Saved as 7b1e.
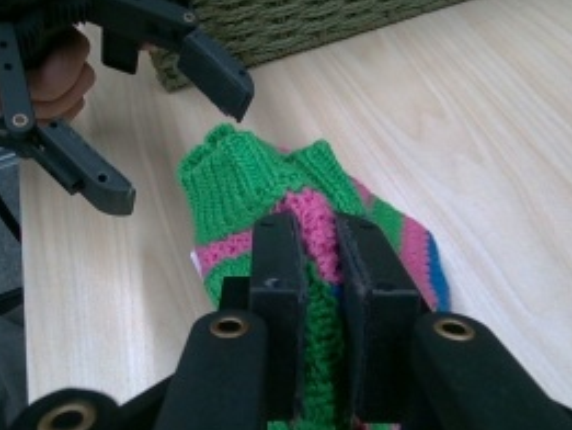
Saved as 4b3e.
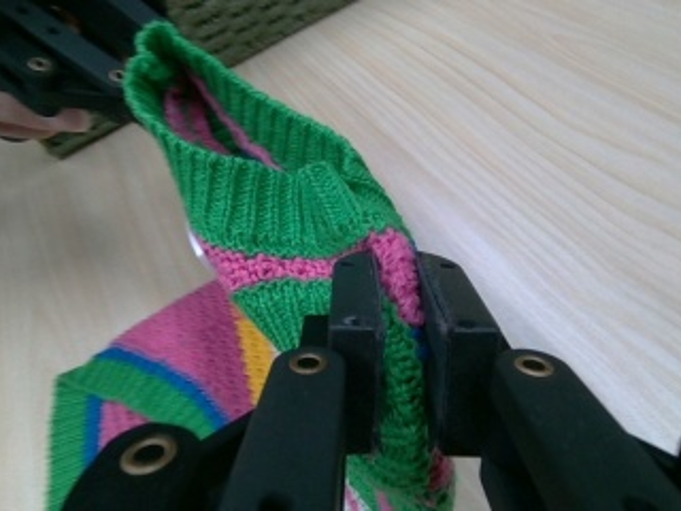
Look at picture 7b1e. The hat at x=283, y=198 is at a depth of 12.4 centimeters.
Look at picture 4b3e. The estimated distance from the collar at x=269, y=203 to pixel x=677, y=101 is 23.8 centimeters.
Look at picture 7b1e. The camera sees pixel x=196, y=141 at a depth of 29.8 centimeters.
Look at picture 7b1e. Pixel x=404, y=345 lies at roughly 7.5 centimeters from the camera.
